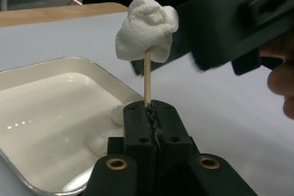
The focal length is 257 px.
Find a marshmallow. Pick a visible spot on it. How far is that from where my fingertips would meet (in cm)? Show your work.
Where the fingertips would meet: at (144, 131), depth ≈ 11.4 cm
Marshmallow: at (145, 29), depth ≈ 10.7 cm
Forward = object depth - fingertip depth = 10.7 - 11.4 = -0.7 cm
Right of the fingertips ≈ 0.0 cm
Down from the fingertips ≈ -4.3 cm
Straight-line distance = √(forward² + right² + down²) = √((-0.7)² + 0.0² + (-4.3)²) = 4.4 cm
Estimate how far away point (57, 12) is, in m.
0.49
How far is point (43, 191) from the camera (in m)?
0.17
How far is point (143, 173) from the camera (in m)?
0.08
